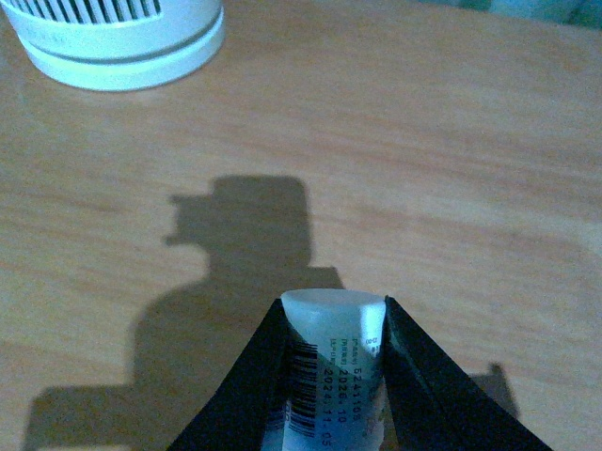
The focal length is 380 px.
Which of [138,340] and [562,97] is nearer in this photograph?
[138,340]

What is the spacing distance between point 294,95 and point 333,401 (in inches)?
7.13

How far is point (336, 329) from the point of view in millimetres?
83

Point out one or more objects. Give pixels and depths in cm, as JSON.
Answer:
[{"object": "bottle", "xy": [334, 361], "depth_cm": 8.3}]

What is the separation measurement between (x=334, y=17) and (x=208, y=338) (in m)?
0.240

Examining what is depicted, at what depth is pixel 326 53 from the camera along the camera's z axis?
245 millimetres

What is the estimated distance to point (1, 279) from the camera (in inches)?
5.91

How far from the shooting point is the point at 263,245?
0.166 meters

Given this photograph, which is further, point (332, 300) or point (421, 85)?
point (421, 85)

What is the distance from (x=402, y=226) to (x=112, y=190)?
0.453 ft

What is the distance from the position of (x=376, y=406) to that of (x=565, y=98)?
24.7cm

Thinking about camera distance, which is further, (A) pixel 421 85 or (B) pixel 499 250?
(A) pixel 421 85

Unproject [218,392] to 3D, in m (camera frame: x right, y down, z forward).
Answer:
(-0.015, 0.029, 0.067)

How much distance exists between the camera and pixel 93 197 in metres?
0.174

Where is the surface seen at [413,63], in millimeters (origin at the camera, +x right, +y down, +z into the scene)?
(74, -110, 246)

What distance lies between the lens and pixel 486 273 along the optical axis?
0.544 feet

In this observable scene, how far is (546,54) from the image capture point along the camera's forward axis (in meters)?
0.263

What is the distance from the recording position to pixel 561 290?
6.45 inches
